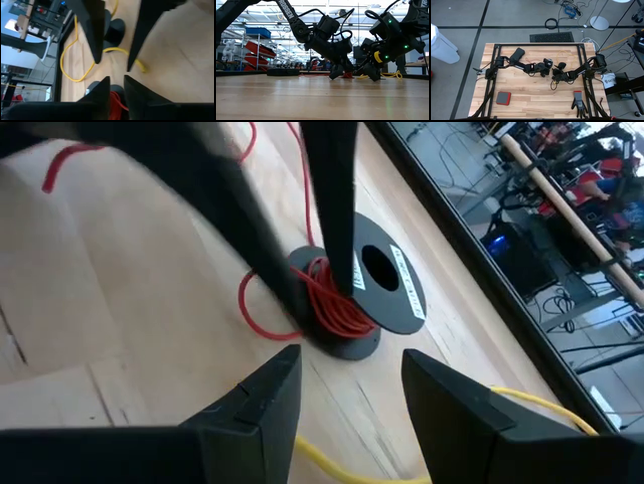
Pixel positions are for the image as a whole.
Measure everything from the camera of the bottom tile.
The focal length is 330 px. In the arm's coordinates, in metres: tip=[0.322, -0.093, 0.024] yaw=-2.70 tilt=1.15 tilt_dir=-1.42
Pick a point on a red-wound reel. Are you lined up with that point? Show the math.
Red-wound reel: pixel (336, 313)
Where the gripper would land if lowered vertically: (301, 398)
Offset right in the picture: about 0.008 m
Offset up in the picture: about 0.037 m
Picture right, in the arm's axes = (cos(yaw), sin(yaw)) = (cos(-2.70), sin(-2.70)) = (-0.904, -0.427)
Picture up, in the arm's axes = (-sin(yaw), cos(yaw)) = (0.427, -0.904)
Move = offset right * picture right + offset up * picture up = 0.008 * (-0.904, -0.427) + 0.037 * (0.427, -0.904) = (0.009, -0.037) m
New position = tip + move = (0.322, -0.093) + (0.009, -0.037) = (0.331, -0.130) m
Length of the move = sqrt(0.009^2 + (-0.037)^2) = 0.038 m
Lined up (within 0.02 m)? 0.038 >= 0.02, so no
